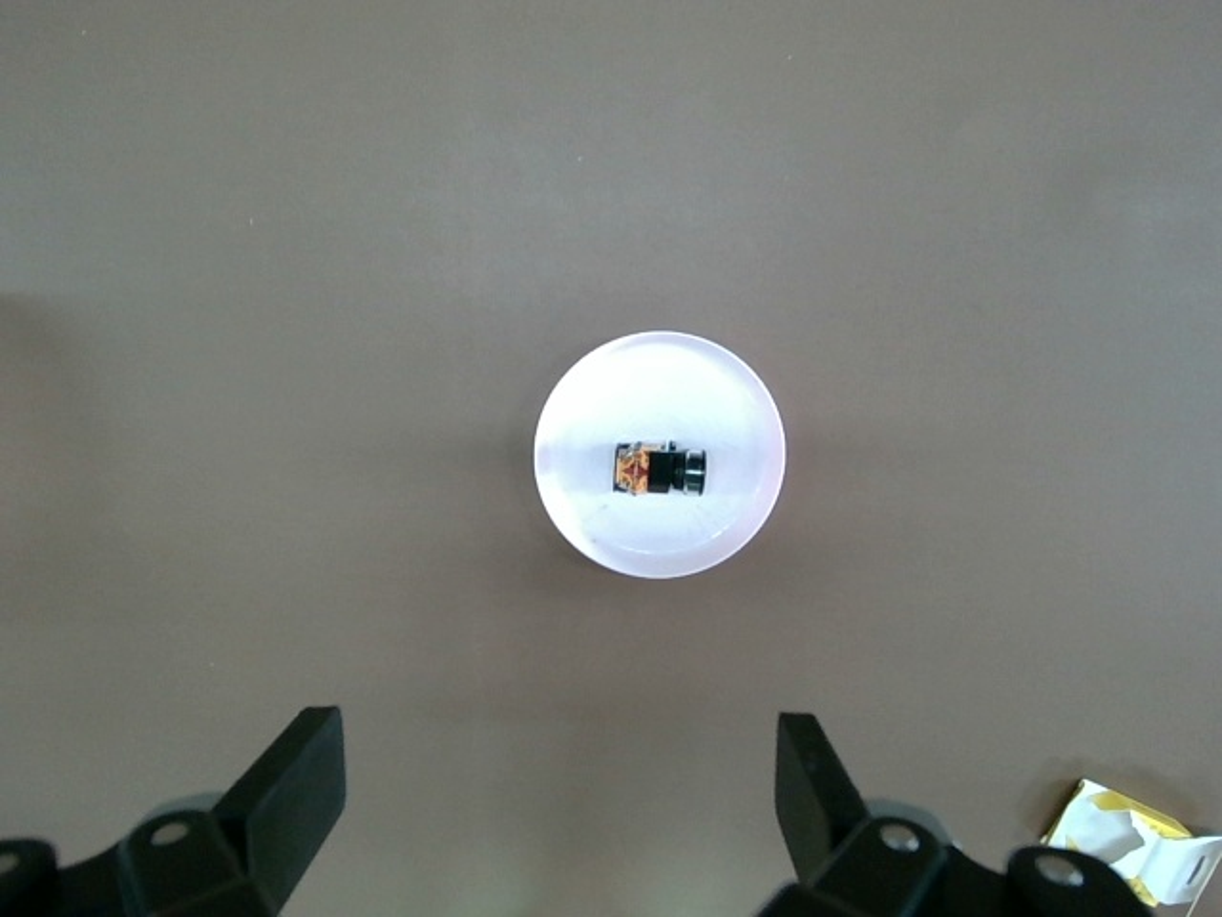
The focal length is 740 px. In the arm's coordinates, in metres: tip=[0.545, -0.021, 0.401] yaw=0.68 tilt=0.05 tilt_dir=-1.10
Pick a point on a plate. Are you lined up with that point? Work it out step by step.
Plate: pixel (655, 386)
Spot straight below the gripper: (601, 451)
Error right in the picture ≈ 0.041 m
Error up in the picture ≈ 0.048 m
Picture right, in the arm's axes = (cos(yaw), sin(yaw)) = (cos(0.68), sin(0.68)) = (0.778, 0.629)
Picture up, in the arm's axes = (-sin(yaw), cos(yaw)) = (-0.629, 0.778)
Move = error right · picture right + error up · picture up = 0.041 · (0.778, 0.629) + 0.048 · (-0.629, 0.778) = (0.002, 0.063) m
New position = tip + move = (0.545, -0.021) + (0.002, 0.063) = (0.547, 0.042) m
Length of the move = √(0.002² + 0.063²) = 0.063 m
Lined up (within 0.02 m)? 0.063 ≥ 0.02, so no
